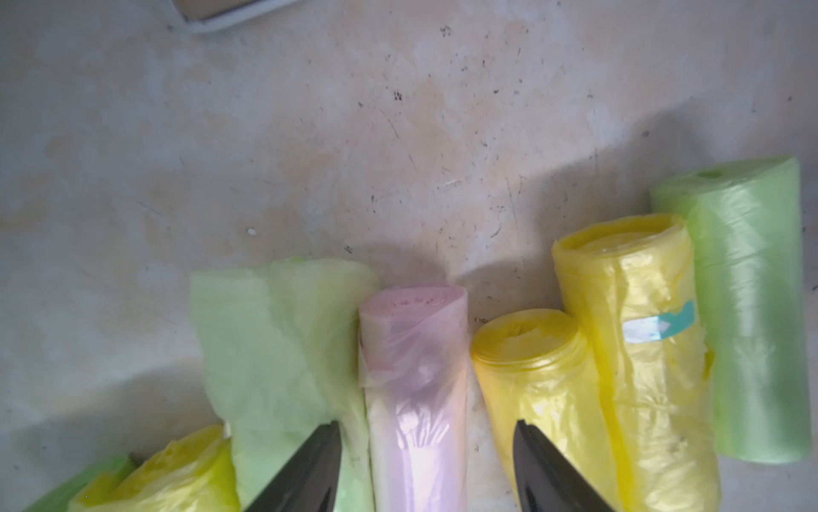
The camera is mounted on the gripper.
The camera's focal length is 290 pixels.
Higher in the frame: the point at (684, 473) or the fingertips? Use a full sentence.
In the frame, the fingertips appear higher than the point at (684, 473).
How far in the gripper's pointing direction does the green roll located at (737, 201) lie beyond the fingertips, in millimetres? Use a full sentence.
Moving straight along its axis, the tool tip reaches the level of the green roll located at (737, 201) after 41 mm.
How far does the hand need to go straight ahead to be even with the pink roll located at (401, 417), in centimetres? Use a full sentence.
Projected onto the approach axis, the distance from the fingertips to the pink roll located at (401, 417) comes to 1.2 cm.
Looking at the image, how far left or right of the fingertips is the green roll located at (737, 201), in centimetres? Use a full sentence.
Seen from the wrist camera, the green roll located at (737, 201) is offset from the fingertips by 11.5 cm to the right.
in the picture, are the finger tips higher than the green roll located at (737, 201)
No.
